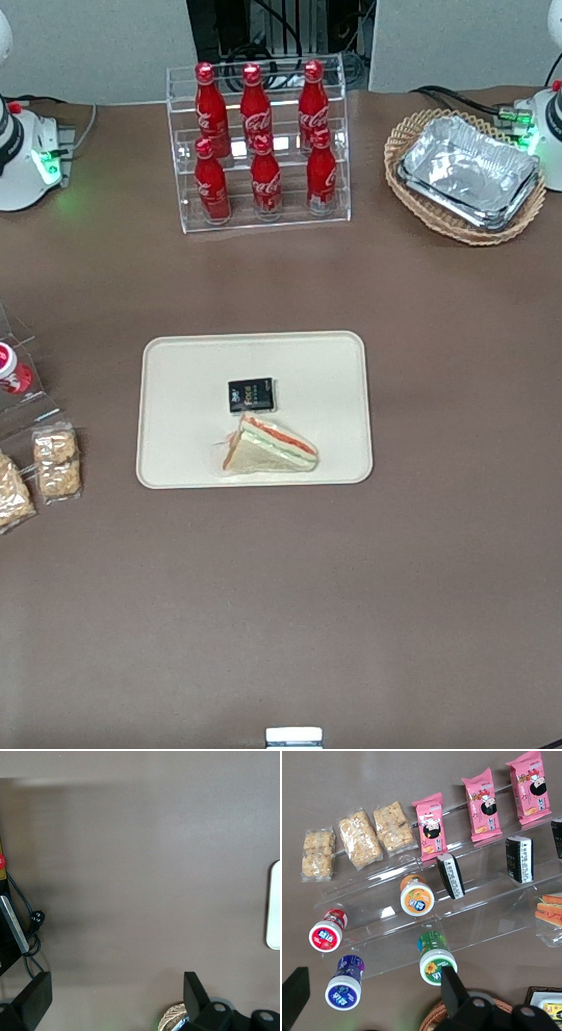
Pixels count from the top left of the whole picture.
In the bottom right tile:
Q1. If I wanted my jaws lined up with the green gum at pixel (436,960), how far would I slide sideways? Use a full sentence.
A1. The side offset from the fingertips to the green gum at pixel (436,960) works out to 7.5 centimeters right.

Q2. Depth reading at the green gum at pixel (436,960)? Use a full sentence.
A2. From the look of it, the green gum at pixel (436,960) is 32.8 centimeters from the camera.

